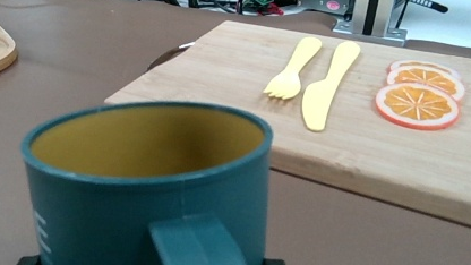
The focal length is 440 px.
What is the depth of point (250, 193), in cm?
11.8
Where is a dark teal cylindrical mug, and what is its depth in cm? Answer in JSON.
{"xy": [150, 190], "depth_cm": 10.5}
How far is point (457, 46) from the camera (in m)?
0.48
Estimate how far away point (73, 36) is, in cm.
53.7
